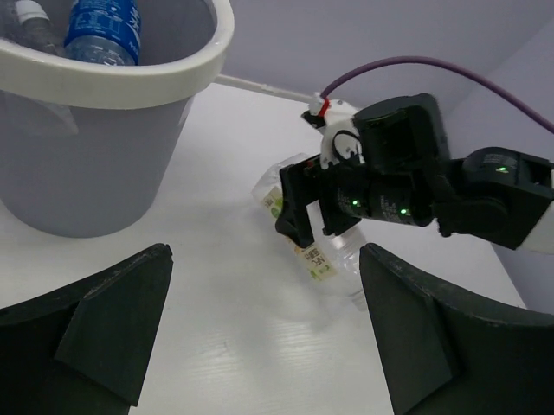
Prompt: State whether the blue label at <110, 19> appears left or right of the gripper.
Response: left

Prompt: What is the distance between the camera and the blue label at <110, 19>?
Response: 11.9 inches

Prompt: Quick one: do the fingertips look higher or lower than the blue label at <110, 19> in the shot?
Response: lower

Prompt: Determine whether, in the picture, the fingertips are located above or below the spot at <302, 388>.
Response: above

